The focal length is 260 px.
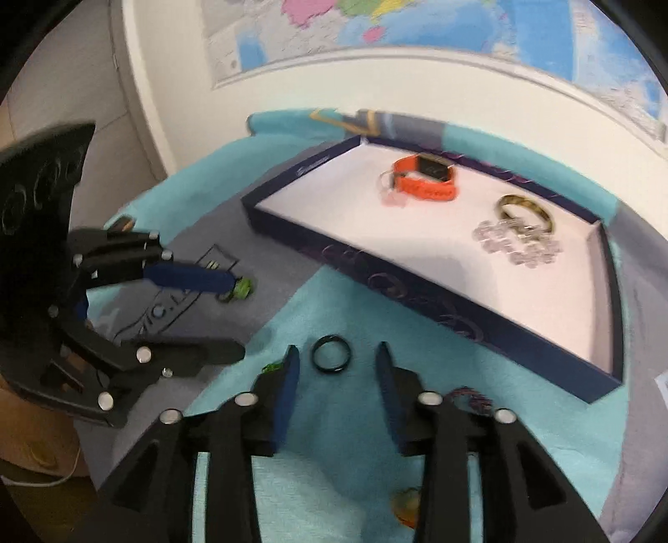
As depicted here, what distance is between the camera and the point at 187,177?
35.0cm

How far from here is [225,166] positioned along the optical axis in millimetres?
349

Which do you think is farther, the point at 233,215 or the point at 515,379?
the point at 233,215

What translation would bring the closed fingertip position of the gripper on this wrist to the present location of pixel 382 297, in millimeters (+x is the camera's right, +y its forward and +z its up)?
(27, 26, 31)

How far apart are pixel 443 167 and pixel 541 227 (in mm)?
115

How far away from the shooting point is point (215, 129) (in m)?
0.62

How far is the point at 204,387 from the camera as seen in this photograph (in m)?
0.13

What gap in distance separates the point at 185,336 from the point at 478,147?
365 millimetres

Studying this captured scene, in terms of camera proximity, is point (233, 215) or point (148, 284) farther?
point (233, 215)

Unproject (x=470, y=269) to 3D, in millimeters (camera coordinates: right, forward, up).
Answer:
(92, 160, 13)

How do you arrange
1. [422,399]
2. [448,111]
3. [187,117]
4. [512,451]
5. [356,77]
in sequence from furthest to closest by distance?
[187,117] → [356,77] → [448,111] → [422,399] → [512,451]

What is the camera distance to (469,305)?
4.39 inches

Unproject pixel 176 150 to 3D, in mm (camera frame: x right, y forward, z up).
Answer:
(-769, 927, 662)

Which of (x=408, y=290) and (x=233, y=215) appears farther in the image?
(x=233, y=215)

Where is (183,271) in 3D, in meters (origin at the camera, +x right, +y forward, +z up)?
(-0.092, 0.134, 0.010)

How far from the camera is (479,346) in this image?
12.5 cm

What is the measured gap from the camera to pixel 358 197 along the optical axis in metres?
0.23

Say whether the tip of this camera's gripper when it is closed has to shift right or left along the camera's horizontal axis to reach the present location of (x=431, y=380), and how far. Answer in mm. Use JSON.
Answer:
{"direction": "right", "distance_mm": 47}

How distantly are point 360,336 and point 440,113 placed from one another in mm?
322

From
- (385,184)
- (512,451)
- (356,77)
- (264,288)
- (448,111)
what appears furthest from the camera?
(356,77)

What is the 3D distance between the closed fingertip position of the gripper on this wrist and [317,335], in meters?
0.02

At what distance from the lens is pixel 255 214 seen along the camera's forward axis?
7.56 inches

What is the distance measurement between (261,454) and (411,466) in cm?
7.1

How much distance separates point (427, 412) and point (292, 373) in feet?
0.19

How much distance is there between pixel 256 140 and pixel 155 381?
0.49 meters

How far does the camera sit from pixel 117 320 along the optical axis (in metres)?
0.16

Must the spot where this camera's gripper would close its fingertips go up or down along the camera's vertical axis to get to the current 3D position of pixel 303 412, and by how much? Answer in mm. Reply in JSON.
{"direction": "down", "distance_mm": 25}
